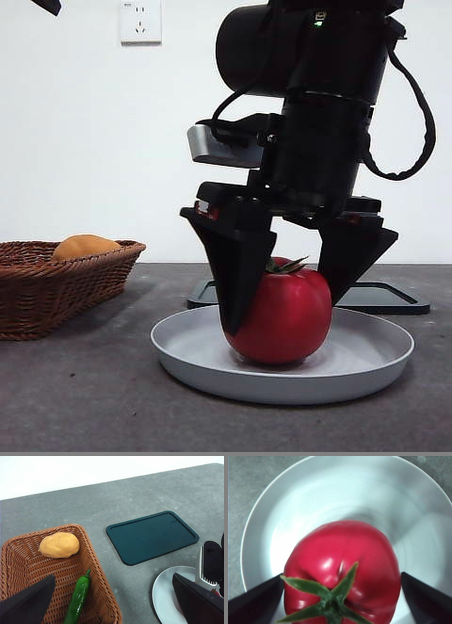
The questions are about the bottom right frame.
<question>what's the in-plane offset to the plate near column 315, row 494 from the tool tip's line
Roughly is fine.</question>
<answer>25 millimeters to the left / 59 millimeters up</answer>
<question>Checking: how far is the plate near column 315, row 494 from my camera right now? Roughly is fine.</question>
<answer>about 140 millimeters</answer>
